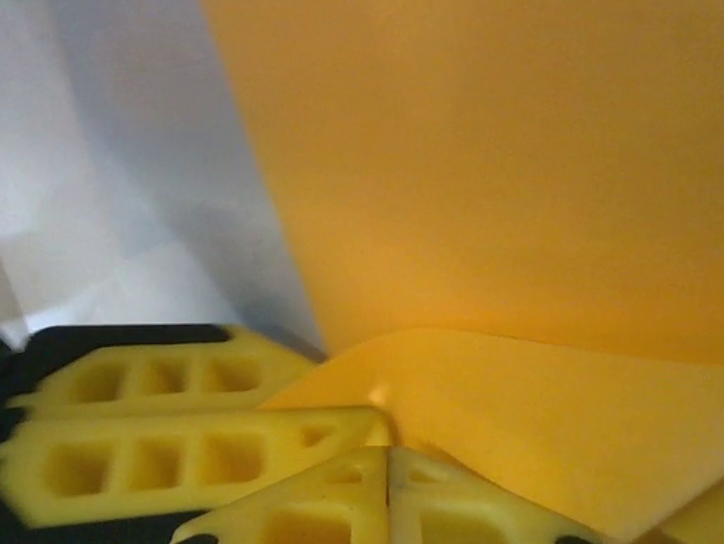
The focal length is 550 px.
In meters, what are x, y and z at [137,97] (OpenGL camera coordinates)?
(-0.062, 0.048, -0.154)

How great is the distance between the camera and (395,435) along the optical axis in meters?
0.099

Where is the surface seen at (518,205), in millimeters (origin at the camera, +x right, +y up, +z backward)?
(20, 8, -70)

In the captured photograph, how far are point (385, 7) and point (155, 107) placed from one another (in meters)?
0.092

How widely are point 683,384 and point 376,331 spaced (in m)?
0.054

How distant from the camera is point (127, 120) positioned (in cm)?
16.6

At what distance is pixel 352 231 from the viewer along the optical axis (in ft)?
0.324

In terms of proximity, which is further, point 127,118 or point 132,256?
point 132,256

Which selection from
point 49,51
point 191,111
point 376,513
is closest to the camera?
point 376,513

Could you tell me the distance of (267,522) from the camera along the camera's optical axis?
0.069m

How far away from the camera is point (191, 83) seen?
0.416ft

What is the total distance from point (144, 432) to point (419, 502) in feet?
0.164

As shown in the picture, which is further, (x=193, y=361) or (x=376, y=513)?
(x=193, y=361)

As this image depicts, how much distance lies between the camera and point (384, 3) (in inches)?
3.00

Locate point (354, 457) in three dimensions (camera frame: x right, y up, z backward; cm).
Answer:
(-0.1, -2.9, -8.5)

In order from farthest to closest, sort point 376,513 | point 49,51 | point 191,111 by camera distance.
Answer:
1. point 49,51
2. point 191,111
3. point 376,513

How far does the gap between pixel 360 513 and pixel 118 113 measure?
147 millimetres

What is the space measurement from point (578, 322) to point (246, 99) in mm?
77

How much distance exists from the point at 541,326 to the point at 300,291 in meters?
0.060

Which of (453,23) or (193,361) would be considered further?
(193,361)

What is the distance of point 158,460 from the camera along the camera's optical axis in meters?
0.095

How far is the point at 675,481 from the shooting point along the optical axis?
0.208 ft

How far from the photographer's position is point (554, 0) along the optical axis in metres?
0.058
